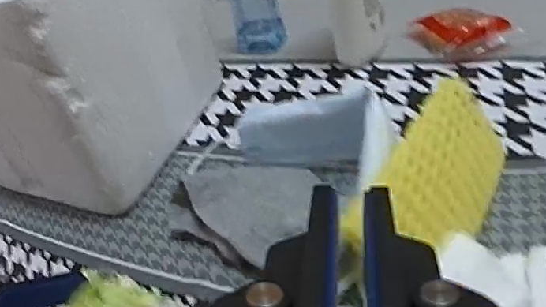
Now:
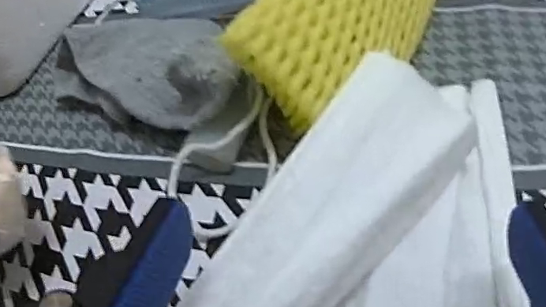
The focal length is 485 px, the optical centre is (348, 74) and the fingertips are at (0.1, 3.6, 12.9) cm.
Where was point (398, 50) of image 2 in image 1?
[473, 223]
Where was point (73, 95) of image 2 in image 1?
[188, 230]
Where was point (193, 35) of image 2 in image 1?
[296, 188]
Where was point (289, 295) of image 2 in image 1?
out of view
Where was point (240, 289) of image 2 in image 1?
out of view
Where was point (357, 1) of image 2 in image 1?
[443, 185]
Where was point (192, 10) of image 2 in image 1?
[294, 161]
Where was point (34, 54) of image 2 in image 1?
[143, 180]
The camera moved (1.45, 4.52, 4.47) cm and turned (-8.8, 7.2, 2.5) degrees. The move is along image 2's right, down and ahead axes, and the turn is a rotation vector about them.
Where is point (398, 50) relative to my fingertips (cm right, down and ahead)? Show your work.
Same point in image 1: (473, 223)
Lens distortion: too large to triangulate
Estimated depth ≈ 19.6 cm
Right of the camera = (x - centre x) · depth / focal length = (398 - 348) · 19.6 / 485 = 2.0 cm
Down from the camera = (y - centre y) · depth / focal length = (50 - 74) · 19.6 / 485 = -1.0 cm
Offset = (right, down, depth) - fingertips = (2.0, -1.0, 19.6) - (0.1, 3.6, 12.9) = (1.9, -4.6, 6.7) cm
If I closed now, would that point be between the fingertips? no
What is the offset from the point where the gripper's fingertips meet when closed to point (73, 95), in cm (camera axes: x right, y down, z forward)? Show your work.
Same point in image 1: (188, 230)
Lens distortion: too large to triangulate
Estimated depth ≈ 21.4 cm
Right of the camera ≈ -13.7 cm
Down from the camera ≈ 1.0 cm
Offset = (right, down, depth) - fingertips = (-13.7, 1.0, 21.4) - (0.1, 3.6, 12.9) = (-13.8, -2.6, 8.5) cm
If I closed now, would that point be between the fingertips? no
